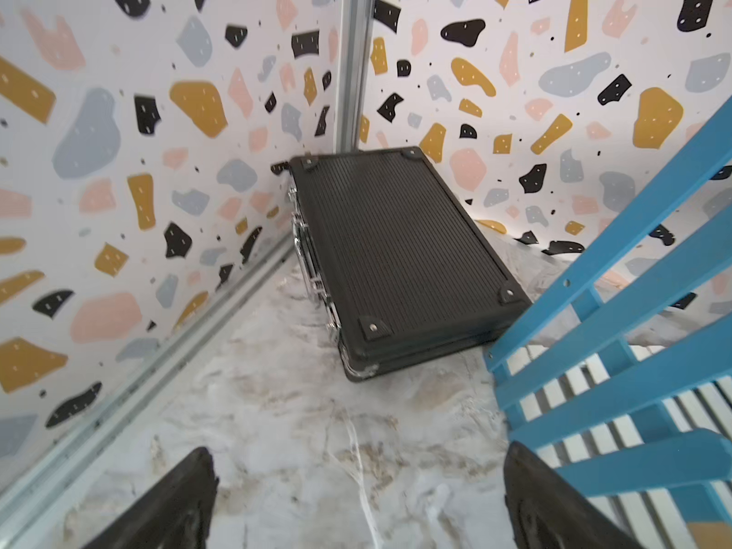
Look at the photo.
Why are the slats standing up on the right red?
They aren't red; the upright slats on the right are blue.
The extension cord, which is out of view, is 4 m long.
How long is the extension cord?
The extension cord is 4 m long.
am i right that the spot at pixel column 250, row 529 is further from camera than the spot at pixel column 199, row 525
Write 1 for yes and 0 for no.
1
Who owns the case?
I can't tell from the photo who owns the case.
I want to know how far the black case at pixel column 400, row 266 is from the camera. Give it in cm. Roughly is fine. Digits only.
33
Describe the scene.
A dark, ridged case lies flat in a corner on a marble-patterned surface. The walls behind it have a colorful terrazzo-style pattern, and a blue slatted object stands on the right. Two dark gripper fingers show at the bottom edge.
